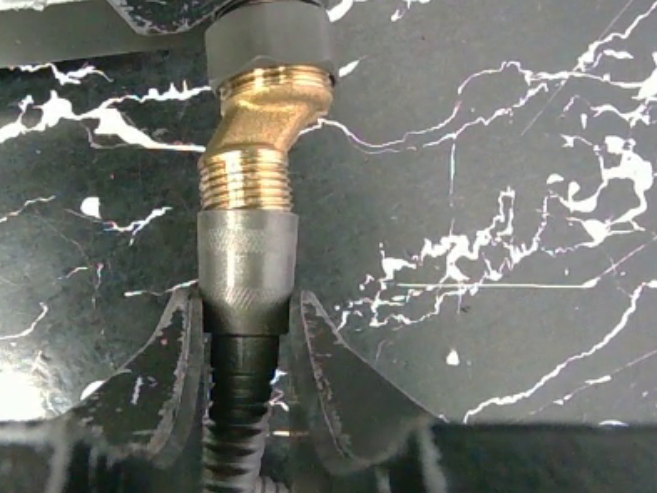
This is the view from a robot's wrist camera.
Relative to the camera, the spot at pixel <331, 306> sits at a depth of 8.3in.
Of the spot at pixel <15, 400> and the spot at pixel <634, 126>, the shallower in depth is the spot at pixel <15, 400>.
The picture puts the spot at pixel <417, 152> at a depth of 8.9in.
